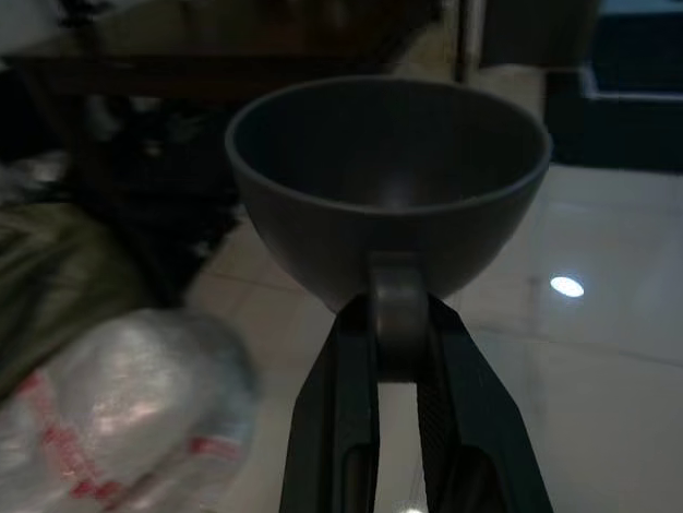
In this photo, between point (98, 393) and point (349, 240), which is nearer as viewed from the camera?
point (349, 240)

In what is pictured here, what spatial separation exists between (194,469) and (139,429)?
0.169 m

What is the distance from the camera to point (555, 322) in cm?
94.8

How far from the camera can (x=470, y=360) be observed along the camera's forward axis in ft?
0.261

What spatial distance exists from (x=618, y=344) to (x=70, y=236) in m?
1.089

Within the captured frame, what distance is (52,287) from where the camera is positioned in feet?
2.572

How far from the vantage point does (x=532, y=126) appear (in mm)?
138

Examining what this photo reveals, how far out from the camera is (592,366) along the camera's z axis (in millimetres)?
865

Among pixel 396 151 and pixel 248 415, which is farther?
pixel 248 415

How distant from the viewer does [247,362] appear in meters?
1.008

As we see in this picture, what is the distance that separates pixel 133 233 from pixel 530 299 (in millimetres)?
893

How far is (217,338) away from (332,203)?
88.6 cm

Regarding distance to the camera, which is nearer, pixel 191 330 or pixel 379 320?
pixel 379 320

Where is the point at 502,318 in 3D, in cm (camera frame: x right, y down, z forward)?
(35.6, 13.6, 98.3)

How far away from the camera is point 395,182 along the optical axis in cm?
18.6

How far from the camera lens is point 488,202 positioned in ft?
0.330

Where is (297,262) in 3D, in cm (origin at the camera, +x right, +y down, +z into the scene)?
(-1.2, 0.2, 12.3)

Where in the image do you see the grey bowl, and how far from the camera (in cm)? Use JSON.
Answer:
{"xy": [388, 179], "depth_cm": 18.5}
